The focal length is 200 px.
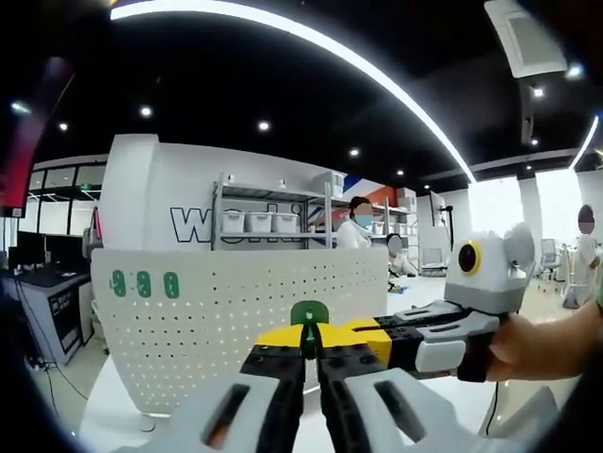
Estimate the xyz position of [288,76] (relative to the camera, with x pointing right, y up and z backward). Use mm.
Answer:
(-211, 1812, -1830)

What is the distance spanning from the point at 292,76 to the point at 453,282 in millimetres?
2530

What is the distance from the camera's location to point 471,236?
0.399 feet

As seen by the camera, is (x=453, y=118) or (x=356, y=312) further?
(x=453, y=118)

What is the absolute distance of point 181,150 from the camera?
7.395 ft

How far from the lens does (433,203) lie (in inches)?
65.83

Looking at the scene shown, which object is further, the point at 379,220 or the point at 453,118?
the point at 379,220

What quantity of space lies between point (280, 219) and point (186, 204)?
1.31 metres

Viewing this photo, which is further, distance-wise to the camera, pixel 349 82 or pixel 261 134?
pixel 261 134

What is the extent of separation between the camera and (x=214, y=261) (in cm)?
30.9

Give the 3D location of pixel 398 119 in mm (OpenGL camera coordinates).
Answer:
(1427, 1737, -2519)

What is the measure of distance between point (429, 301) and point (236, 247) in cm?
238.1

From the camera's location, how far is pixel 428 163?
3768 millimetres

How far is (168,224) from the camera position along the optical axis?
214.2 centimetres

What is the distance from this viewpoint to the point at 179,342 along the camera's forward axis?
0.26 metres

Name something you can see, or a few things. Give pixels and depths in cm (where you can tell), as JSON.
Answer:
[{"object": "small green hook", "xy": [308, 313]}, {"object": "white table", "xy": [112, 415]}, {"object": "white perforated mounting plate", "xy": [217, 321], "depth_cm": 30.1}]

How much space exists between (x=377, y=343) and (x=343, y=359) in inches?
1.51

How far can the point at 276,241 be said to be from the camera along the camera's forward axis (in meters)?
2.97
